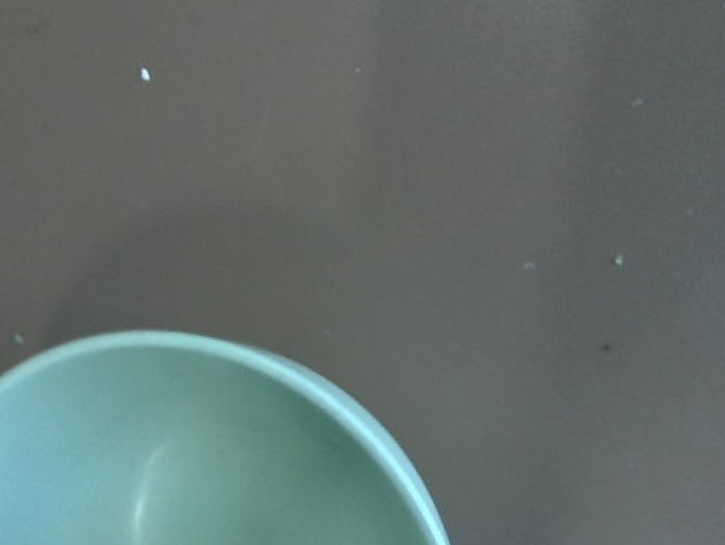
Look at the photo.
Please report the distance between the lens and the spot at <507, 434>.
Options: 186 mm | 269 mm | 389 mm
186 mm
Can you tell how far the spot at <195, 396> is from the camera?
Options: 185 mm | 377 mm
185 mm
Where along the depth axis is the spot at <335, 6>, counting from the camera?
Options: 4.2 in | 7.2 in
7.2 in
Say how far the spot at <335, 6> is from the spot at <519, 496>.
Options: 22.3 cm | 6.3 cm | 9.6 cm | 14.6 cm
14.6 cm
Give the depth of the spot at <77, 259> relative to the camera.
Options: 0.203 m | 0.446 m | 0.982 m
0.203 m
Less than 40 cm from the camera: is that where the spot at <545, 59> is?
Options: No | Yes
Yes
